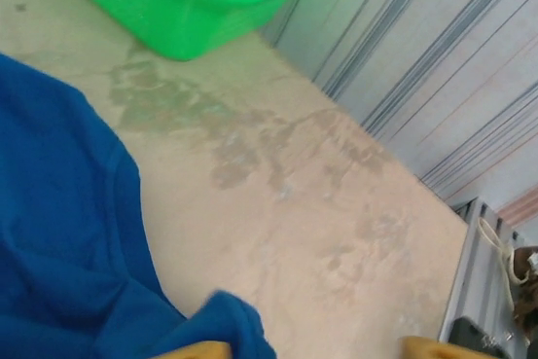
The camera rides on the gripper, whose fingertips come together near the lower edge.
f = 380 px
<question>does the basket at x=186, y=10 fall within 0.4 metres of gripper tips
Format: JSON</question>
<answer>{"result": true}</answer>
